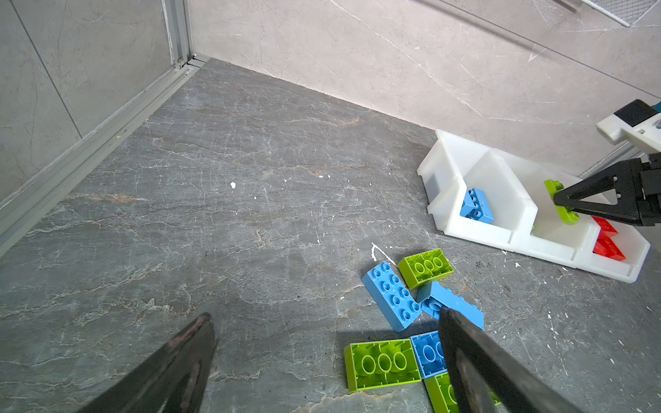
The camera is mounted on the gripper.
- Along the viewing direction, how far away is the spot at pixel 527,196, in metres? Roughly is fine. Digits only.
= 0.36
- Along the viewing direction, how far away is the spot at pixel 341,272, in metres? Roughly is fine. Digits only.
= 0.28
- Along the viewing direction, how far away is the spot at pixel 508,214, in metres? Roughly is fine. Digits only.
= 0.36
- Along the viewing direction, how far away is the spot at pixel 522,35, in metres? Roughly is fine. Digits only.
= 0.49
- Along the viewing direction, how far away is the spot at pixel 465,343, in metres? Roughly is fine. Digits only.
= 0.07
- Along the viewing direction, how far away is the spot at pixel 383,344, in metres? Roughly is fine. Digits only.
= 0.22
